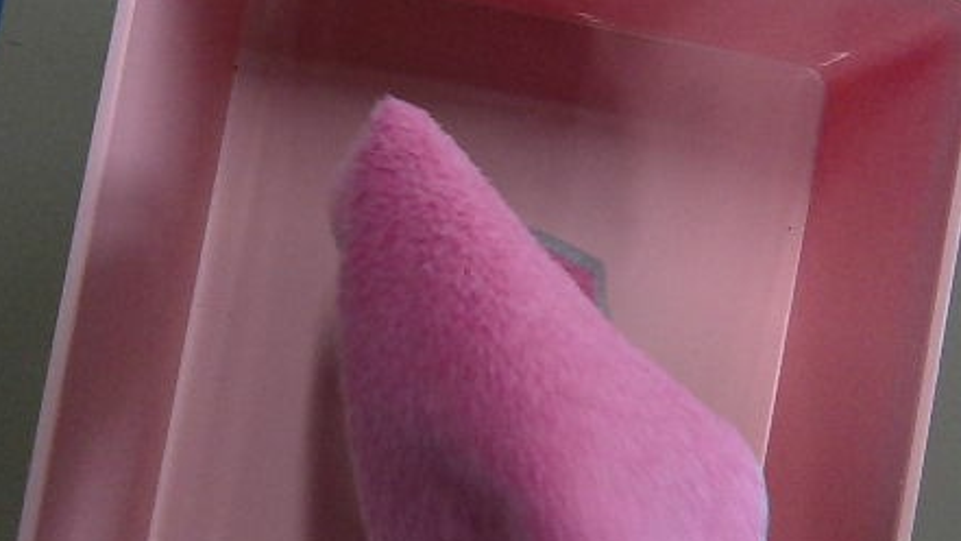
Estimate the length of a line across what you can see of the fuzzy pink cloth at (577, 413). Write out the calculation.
True size ≈ 8.4 cm
Edges: (344, 422), (710, 408)
Size in pixels = √((710 - 344)² + (422 - 408)²) = 366 px
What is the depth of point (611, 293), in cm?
38.5
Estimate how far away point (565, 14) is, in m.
0.381
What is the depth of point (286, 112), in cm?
37.3
